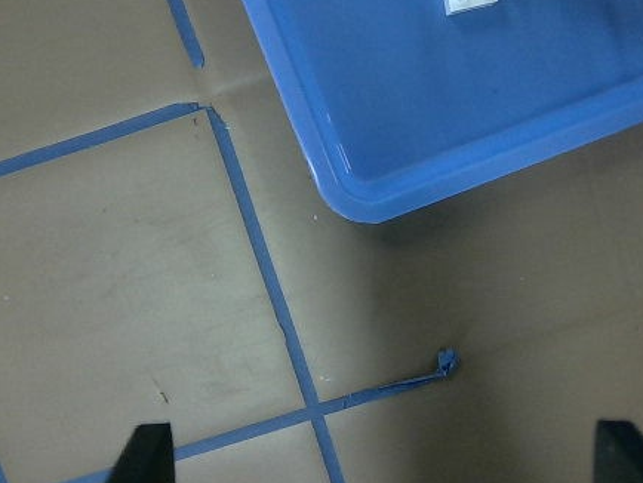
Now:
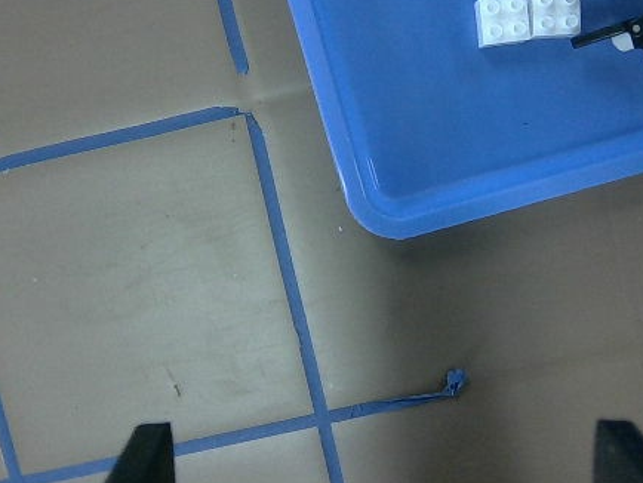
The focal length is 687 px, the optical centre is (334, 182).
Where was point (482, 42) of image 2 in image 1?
[449, 9]
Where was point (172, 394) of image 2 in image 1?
[159, 401]
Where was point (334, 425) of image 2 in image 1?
[327, 417]
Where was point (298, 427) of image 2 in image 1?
[291, 422]
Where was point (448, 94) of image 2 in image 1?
[413, 68]
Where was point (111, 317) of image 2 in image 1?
[89, 329]
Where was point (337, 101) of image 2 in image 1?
[297, 86]
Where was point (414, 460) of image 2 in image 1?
[412, 445]
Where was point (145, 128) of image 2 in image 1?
[104, 131]
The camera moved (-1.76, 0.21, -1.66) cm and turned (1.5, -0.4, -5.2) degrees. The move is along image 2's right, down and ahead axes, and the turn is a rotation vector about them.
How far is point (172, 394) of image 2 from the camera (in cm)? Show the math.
In image 1: (159, 401)
Lens distortion: small
Corrected for the turn = (159, 401) rotated by (-1.5, 0.4, 5.2) degrees = (143, 404)
Shift in x = 143 - 172 = -29 px
Pixels from centre = 143 - 334 = -191 px
Depth = (focal length * move right - pixels from centre * move ahead) / shift = (687 * (-1.76) - (-191) * (-1.66)) / (-29) = (-1209.12 - 317.06) / (-29) = -1526.18 / (-29) = 52.6 cm
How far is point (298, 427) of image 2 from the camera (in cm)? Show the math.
In image 1: (291, 422)
Lens distortion: small
Corrected for the turn = (291, 422) rotated by (-1.5, 0.4, 5.2) degrees = (273, 437)
Shift in x = 273 - 298 = -25 px
Pixels from centre = 273 - 334 = -61 px
Depth = (focal length * move right - pixels from centre * move ahead) / shift = (687 * (-1.76) - (-61) * (-1.66)) / (-25) = (-1209.12 - 101.26) / (-25) = -1310.38 / (-25) = 52.4 cm
